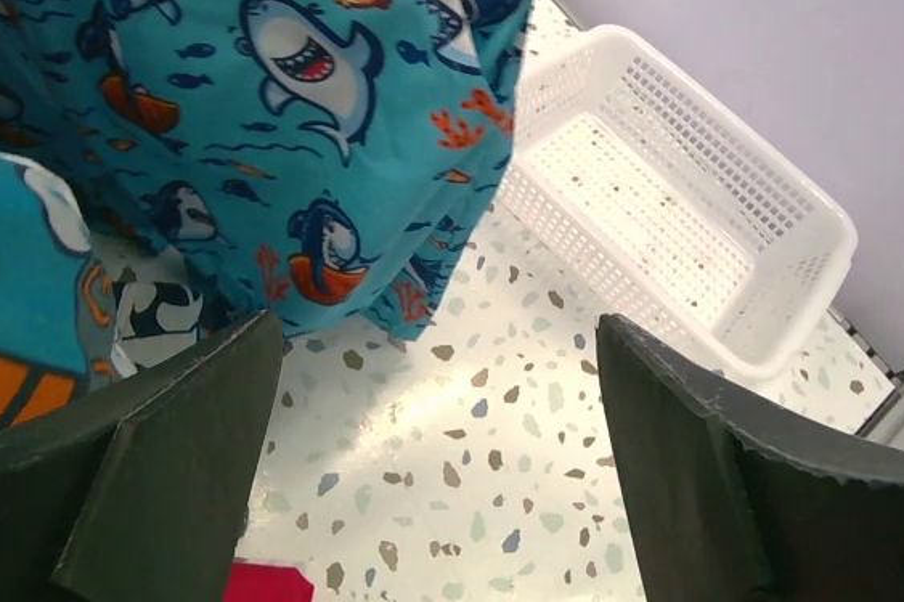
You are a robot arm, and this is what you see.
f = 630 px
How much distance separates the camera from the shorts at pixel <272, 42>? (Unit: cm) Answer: Roughly 21.8 centimeters.
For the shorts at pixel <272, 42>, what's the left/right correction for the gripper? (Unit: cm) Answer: Left 6.1 centimeters.
